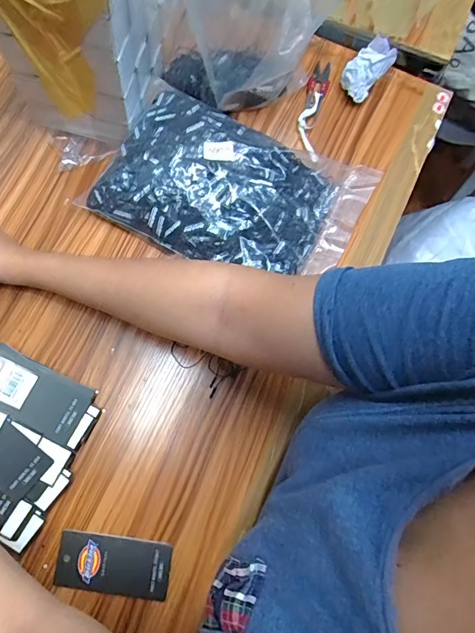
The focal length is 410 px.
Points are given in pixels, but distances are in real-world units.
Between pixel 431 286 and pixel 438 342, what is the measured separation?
34 mm

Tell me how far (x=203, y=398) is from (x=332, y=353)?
186 mm

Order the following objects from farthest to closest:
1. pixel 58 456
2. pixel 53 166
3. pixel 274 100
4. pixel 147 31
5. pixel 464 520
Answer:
1. pixel 274 100
2. pixel 53 166
3. pixel 147 31
4. pixel 58 456
5. pixel 464 520

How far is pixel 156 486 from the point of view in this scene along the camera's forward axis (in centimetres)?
40.4

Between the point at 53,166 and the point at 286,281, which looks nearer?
the point at 286,281

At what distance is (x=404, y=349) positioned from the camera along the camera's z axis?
25.4cm

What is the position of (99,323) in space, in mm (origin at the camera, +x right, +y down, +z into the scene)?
(-154, 8, 429)

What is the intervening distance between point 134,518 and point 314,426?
0.704ft

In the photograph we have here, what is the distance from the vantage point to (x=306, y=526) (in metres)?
0.24

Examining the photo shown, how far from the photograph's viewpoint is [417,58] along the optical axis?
0.55 metres

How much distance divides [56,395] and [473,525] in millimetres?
339

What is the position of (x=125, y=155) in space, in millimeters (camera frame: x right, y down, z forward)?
(-124, -175, 428)

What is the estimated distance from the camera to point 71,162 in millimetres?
456

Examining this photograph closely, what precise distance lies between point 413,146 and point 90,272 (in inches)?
16.48

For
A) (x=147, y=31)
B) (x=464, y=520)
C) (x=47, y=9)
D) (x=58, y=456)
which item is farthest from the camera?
(x=147, y=31)

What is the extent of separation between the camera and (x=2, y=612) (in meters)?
0.23

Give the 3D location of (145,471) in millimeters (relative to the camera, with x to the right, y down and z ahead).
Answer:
(-97, 159, 405)

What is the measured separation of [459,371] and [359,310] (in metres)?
0.06

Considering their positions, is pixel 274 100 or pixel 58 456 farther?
pixel 274 100

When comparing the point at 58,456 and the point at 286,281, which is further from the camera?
the point at 58,456

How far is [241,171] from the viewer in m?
0.43

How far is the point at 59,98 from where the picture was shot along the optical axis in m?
0.40

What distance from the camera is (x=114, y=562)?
1.242 feet
